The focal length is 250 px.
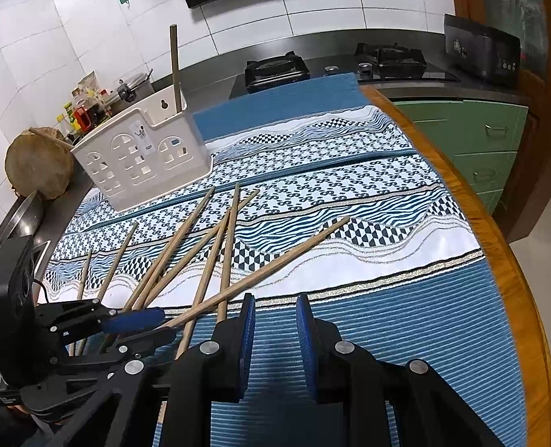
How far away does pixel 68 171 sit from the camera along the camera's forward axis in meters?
0.61

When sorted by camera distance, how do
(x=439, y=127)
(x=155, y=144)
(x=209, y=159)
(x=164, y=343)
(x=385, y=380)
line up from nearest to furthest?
1. (x=385, y=380)
2. (x=164, y=343)
3. (x=155, y=144)
4. (x=209, y=159)
5. (x=439, y=127)

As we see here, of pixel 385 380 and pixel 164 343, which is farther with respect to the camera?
pixel 164 343

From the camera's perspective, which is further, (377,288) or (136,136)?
(136,136)

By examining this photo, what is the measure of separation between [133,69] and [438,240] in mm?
1281

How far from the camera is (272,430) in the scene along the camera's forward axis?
13.3 cm

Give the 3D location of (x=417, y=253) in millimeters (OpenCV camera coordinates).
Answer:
(130, 25, 199)

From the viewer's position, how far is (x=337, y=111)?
40.5 cm

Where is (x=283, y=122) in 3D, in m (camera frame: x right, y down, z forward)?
(0.014, -0.183, 0.423)

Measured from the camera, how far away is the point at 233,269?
9.29 inches

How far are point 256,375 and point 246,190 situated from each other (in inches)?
8.66

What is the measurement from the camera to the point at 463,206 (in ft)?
0.72

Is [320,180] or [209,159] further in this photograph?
[209,159]

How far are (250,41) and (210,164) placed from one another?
2.737 feet

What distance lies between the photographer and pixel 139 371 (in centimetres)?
6.0

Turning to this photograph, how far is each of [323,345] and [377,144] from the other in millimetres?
301

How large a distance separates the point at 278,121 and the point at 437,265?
0.36 metres

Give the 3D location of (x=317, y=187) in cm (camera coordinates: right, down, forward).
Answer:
(4.8, -4.1, 28.1)

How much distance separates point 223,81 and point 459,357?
1122 millimetres

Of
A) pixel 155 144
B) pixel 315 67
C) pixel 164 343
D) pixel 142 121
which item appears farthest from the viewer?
pixel 315 67

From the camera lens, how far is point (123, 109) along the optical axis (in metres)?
0.78

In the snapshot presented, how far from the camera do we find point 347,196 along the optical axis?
0.26 meters

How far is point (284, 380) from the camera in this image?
158 mm
